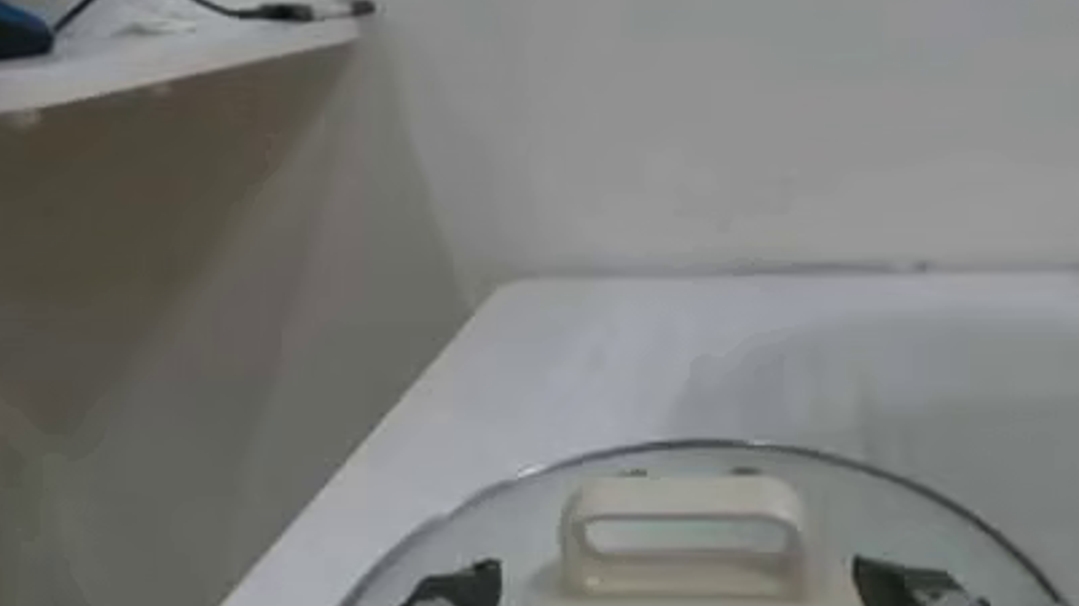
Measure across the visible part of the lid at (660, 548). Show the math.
Real size ≈ 26.7 cm
Endpoints: (395, 548), (1013, 548)
Size in pixels = 1013 - 395 = 618 px
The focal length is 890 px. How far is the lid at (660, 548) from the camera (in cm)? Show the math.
Distance = focal length * real size / size in pixels = 890 * 26.7 / 618 = 38.5 cm
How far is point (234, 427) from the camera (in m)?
0.841
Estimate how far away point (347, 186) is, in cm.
72.4
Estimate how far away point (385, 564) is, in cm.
38.8
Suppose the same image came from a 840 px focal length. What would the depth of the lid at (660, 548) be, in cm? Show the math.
Distance = focal length * real size / size in pixels = 840 * 26.7 / 618 = 36.3 cm
